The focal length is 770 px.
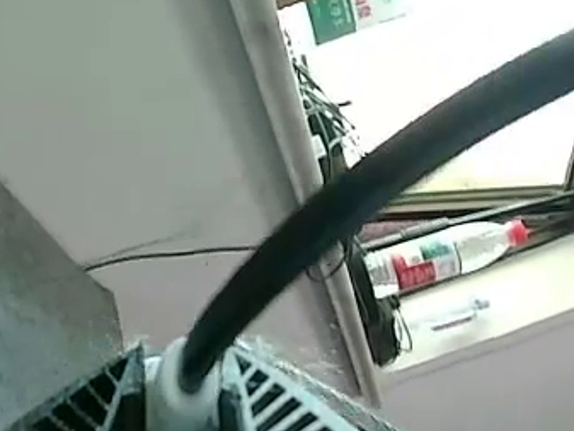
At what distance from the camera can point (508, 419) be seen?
58.30 inches

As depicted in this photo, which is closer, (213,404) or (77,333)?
(213,404)

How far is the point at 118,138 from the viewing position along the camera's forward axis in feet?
2.074

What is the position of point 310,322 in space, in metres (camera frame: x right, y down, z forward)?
(0.029, 0.131, 0.946)

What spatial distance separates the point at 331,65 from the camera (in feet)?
3.263

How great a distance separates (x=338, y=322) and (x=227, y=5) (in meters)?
0.511

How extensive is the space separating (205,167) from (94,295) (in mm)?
271

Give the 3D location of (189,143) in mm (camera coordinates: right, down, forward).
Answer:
(-82, -61, 653)

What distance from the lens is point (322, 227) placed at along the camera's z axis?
9.9cm

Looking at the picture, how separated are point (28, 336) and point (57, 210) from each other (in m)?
0.134

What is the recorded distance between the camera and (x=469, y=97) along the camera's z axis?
92 mm

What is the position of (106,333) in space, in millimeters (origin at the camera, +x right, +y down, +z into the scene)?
(-205, 133, 853)

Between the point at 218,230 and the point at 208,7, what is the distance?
0.274 m

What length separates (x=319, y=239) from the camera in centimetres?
10.0

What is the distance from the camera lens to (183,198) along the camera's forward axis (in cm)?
71.1

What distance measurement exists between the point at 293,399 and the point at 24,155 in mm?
564

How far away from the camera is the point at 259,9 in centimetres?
50.4

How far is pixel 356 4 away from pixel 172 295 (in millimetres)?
407

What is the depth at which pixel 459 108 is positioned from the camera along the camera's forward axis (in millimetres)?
92
